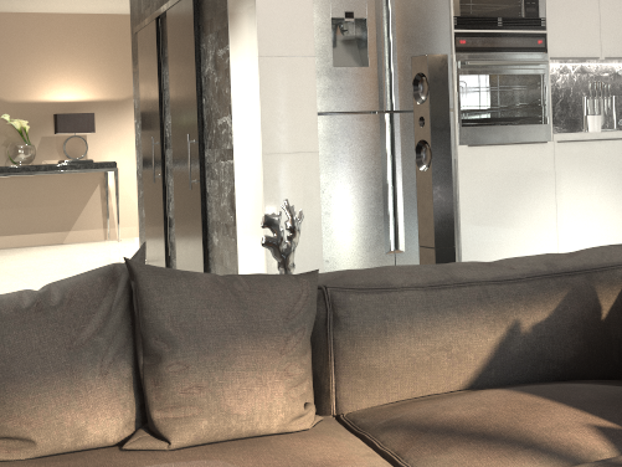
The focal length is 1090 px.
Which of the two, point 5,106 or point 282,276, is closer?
point 282,276

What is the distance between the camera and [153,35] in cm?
856

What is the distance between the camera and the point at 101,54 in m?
12.0

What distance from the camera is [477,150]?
626 cm

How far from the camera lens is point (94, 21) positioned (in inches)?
470

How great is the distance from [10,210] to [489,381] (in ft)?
32.0

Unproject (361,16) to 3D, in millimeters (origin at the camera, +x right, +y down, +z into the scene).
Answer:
(278, -1182, 5884)

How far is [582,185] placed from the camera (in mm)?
6610

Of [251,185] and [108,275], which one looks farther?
[251,185]

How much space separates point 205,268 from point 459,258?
5.77ft

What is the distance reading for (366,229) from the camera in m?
5.97

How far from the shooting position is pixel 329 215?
232 inches

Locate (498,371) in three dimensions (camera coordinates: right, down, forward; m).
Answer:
(0.45, 0.33, 2.66)

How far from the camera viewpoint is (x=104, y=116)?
12070 mm

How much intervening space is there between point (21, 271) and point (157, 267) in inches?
291

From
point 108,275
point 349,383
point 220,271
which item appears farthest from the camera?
point 220,271

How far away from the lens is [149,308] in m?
2.26

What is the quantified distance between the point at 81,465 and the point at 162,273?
1.35 feet

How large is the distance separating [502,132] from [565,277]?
144 inches

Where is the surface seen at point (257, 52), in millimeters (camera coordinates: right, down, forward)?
(-278, -940, 5634)

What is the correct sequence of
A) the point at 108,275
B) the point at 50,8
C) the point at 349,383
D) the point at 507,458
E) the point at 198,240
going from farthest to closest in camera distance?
the point at 50,8, the point at 198,240, the point at 349,383, the point at 108,275, the point at 507,458

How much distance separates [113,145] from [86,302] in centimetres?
1004

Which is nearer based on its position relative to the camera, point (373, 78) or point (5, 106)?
point (373, 78)
